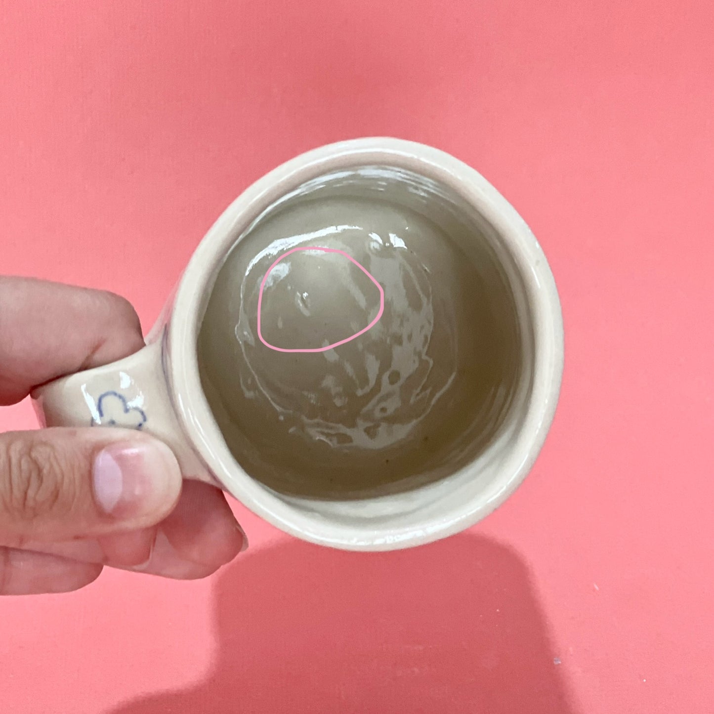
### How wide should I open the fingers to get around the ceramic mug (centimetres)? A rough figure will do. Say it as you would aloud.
eight centimetres

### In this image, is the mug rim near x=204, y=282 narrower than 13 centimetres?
yes

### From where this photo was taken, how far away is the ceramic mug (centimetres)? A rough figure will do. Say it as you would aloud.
twenty-one centimetres

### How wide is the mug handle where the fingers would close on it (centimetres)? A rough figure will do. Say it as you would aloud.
two centimetres

